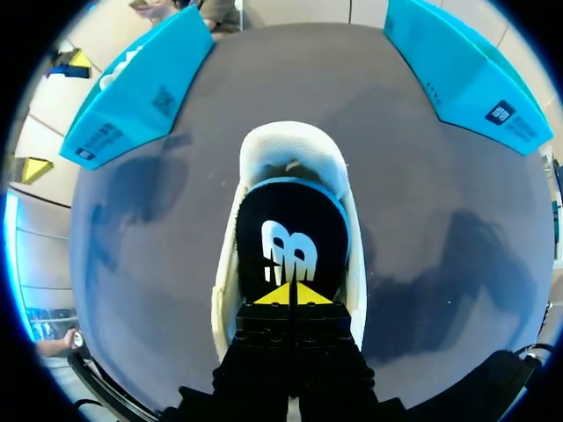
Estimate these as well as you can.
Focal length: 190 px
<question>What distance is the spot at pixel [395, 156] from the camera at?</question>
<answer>0.180 m</answer>
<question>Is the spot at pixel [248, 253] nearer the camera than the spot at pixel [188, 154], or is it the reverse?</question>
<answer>the spot at pixel [248, 253]</answer>
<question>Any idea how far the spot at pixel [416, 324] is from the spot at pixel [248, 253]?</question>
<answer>0.197 m</answer>
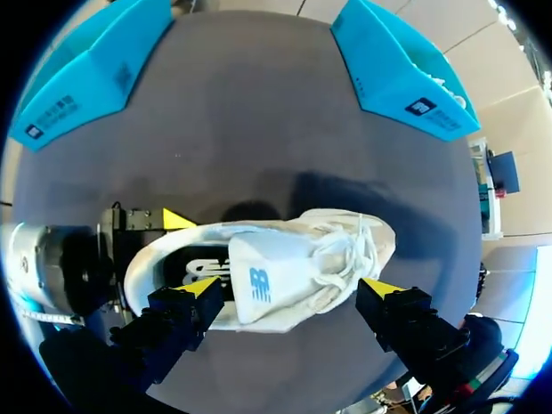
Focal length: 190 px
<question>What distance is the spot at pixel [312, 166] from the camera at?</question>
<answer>0.248 m</answer>
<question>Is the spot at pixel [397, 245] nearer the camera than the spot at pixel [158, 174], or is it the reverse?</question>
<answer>the spot at pixel [158, 174]</answer>
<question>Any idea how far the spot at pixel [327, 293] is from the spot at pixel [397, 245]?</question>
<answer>0.209 m</answer>
